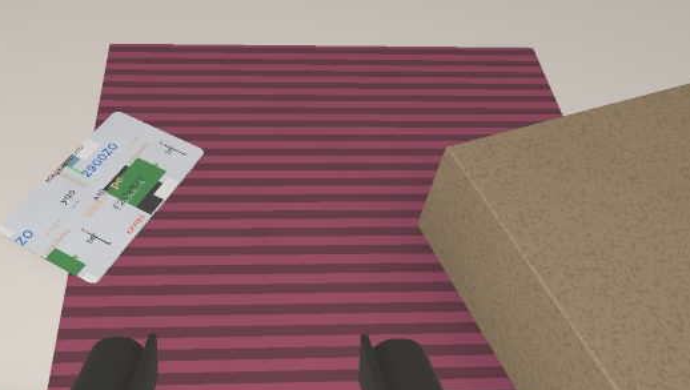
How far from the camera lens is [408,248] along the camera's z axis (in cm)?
29.8

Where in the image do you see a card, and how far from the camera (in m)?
(101, 196), 0.291 m

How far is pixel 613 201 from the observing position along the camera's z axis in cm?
25.6

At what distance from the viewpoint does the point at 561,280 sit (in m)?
0.232

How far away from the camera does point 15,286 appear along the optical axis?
260 mm

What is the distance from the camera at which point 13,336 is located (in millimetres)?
248

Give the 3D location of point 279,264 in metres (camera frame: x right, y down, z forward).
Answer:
(-0.029, 0.030, 0.284)

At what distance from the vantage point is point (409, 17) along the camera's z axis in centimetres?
40.1

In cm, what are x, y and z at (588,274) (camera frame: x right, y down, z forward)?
(8.1, 2.7, 23.5)

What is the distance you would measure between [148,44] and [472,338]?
23.0cm

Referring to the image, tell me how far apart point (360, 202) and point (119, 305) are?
11.7cm

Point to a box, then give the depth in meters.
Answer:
(649, 289), 0.234 meters

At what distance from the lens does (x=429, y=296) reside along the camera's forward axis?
0.934 feet

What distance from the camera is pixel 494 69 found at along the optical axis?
38.0 centimetres
